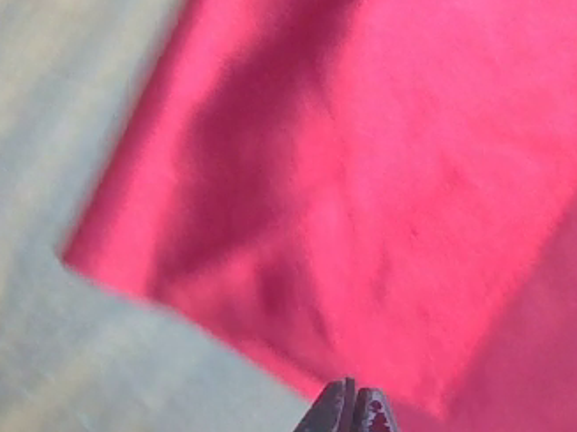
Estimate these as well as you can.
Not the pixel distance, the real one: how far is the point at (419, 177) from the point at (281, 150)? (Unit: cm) 4.4
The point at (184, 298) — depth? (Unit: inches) 9.1
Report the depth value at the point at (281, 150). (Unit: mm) 222
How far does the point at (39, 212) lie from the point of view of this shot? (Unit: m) 0.235
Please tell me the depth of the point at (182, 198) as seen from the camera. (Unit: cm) 22.8
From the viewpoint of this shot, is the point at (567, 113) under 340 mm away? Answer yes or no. Yes
